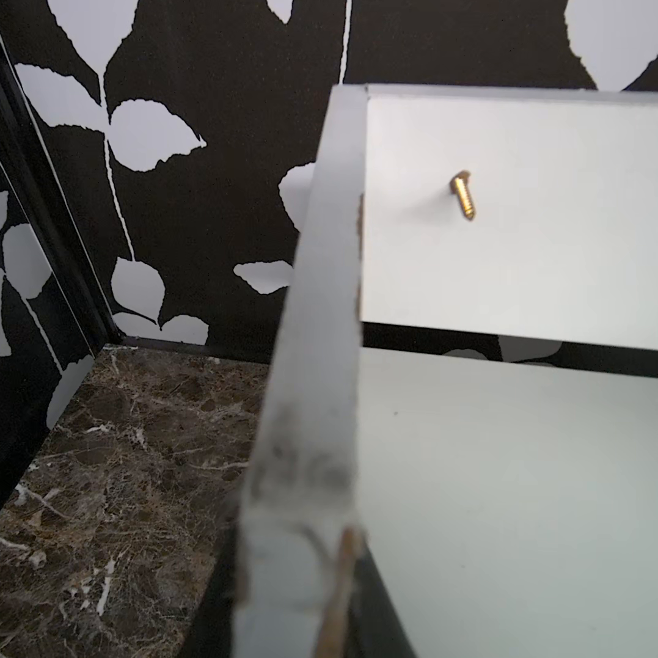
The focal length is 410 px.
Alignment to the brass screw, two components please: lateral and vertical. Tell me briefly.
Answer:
About 5.0 centimeters right and 6.2 centimeters up.
